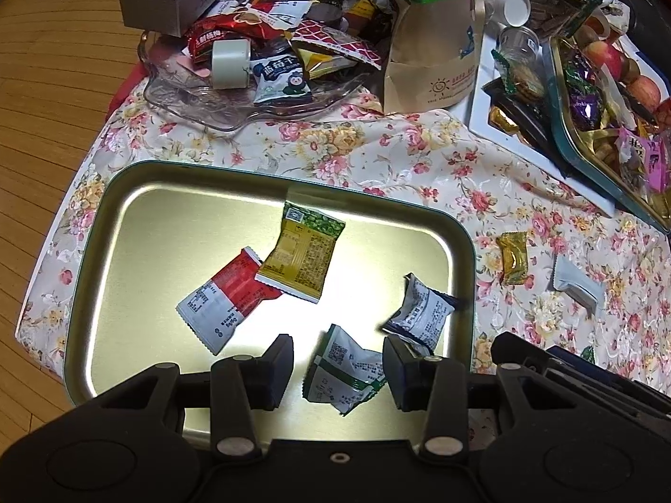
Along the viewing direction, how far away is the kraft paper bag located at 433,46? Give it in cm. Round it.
27cm.
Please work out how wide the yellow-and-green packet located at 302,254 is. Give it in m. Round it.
0.04m.
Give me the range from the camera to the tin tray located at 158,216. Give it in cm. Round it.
26cm.
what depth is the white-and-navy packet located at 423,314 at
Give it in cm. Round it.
26cm.
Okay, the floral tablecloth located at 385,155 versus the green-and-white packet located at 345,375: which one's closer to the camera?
The green-and-white packet.
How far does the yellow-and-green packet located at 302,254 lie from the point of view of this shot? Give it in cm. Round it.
27cm.
